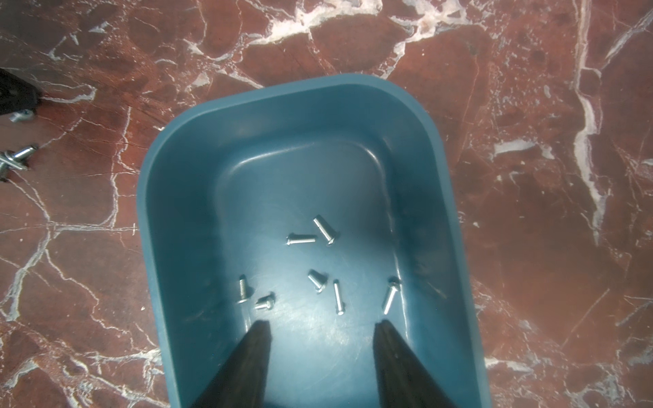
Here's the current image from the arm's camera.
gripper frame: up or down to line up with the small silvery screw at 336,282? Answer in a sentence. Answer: In gripper coordinates, pointing straight at the small silvery screw at 336,282 requires the gripper to move down.
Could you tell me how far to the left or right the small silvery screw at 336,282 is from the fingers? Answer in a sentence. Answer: I need to move sideways to line up with the small silvery screw at 336,282, and the move is 1.1 cm right.
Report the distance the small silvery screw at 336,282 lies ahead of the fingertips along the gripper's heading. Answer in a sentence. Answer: The fingertips would come level with the small silvery screw at 336,282 after a forward move of 7.5 cm.
